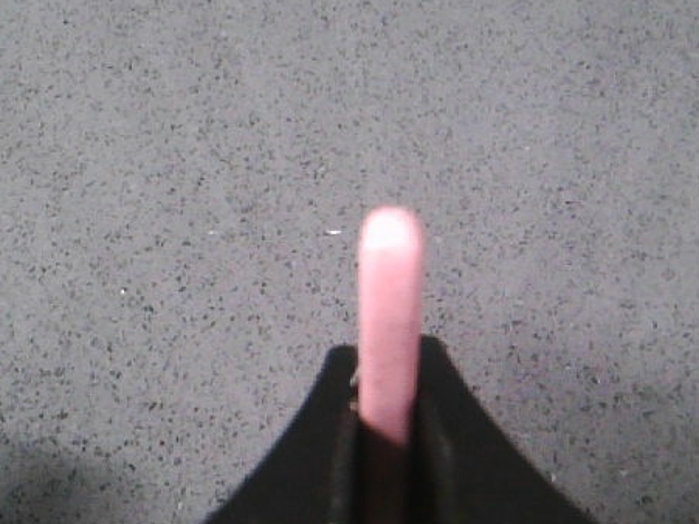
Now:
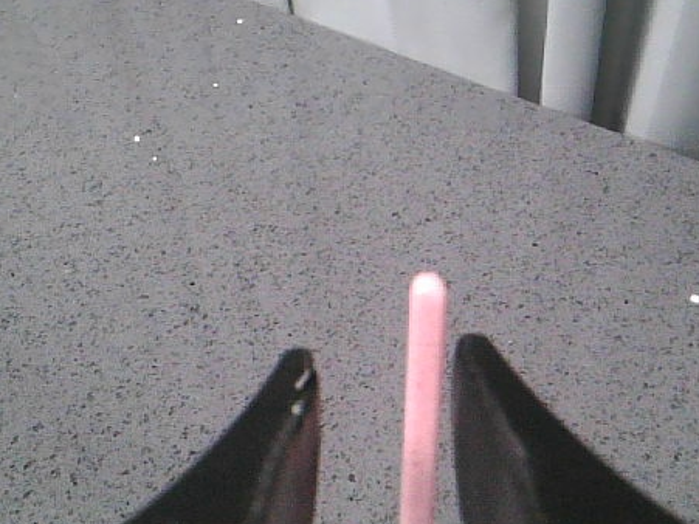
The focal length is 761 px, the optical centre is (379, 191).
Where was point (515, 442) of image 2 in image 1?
on the gripper
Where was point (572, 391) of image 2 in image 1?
[100, 154]
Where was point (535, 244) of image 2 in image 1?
[65, 22]
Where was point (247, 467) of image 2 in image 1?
on the gripper
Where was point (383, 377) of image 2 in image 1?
out of view
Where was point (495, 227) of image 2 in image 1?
[22, 16]
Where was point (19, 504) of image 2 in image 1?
out of view
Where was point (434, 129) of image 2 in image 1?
out of view
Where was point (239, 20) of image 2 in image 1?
out of view
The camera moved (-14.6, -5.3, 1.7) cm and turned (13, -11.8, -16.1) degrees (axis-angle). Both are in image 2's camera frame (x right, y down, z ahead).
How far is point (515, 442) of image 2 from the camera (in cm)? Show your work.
Same point in image 1: it moves with the camera, so can't triangulate
Depth ≈ 8.2 cm
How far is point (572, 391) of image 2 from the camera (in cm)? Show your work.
Same point in image 1: (100, 154)
Lens distortion: small
With the camera's turn undone = (100, 154) rotated by (-13, 11.8, 16.1) degrees = (262, 272)
Shift in x = 262 − 572 = -310 px
Pixels from centre = 262 − 379 = -117 px
Depth = (focal length × move right − pixels from centre × move ahead) ÷ shift = (761 × (-14.6) − (-117) × 1.7) ÷ (-310) = (-11110.6 − (-198.9)) ÷ (-310) = -10911.7 ÷ (-310) = 35.2 cm
